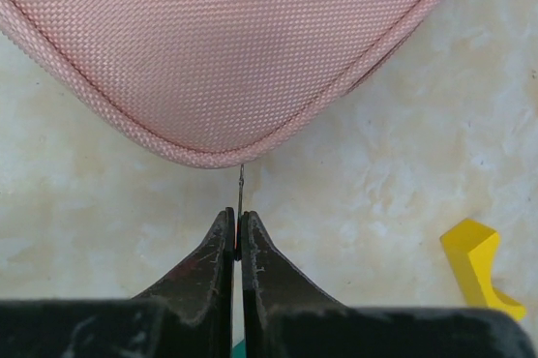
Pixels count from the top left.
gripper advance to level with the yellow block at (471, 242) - 5 centimeters.
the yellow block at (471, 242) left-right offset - Right 14 centimeters.
